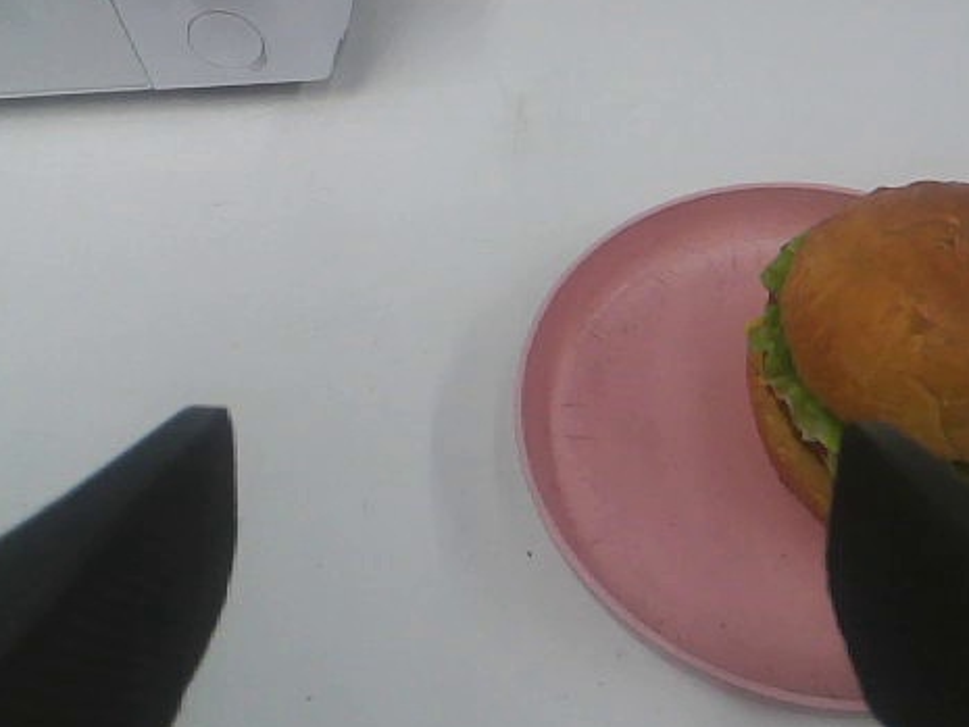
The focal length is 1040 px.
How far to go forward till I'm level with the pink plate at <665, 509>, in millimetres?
209 millimetres
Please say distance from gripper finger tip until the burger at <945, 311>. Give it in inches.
8.4 inches
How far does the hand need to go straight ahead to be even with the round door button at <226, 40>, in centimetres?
40.8 centimetres
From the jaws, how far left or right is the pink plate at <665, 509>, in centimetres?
right: 4.7 centimetres
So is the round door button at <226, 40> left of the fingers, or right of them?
left
